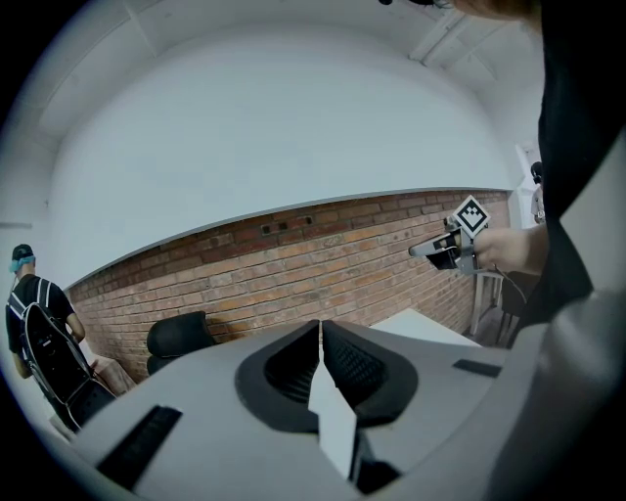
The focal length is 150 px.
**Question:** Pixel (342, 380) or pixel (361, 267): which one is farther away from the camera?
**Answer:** Pixel (361, 267)

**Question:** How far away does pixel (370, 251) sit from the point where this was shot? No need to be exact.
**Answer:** Approx. 29 inches

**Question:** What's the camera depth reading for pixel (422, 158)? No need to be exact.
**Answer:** Approx. 24 inches

